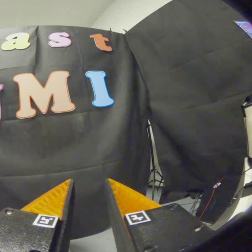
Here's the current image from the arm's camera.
The distance from the camera to the spot at pixel 172,113 is 81.5 centimeters.
Out of the spot at pixel 13,186 and the spot at pixel 79,18, the one further from the camera is the spot at pixel 79,18.
The spot at pixel 82,64 is at a depth of 80.0 centimeters.
Between the spot at pixel 133,183 and the spot at pixel 117,35, the one that lies farther from the camera is the spot at pixel 117,35.
The Euclidean distance from the spot at pixel 13,186 to the spot at pixel 82,64 measures 96.5 centimeters.
The photo places the spot at pixel 175,41 at a depth of 70.1 centimeters.
The spot at pixel 175,41 lies at a distance from the spot at pixel 79,18 of about 235.2 centimeters.
The distance of the spot at pixel 133,183 from the spot at pixel 117,35 is about 151.9 centimeters.
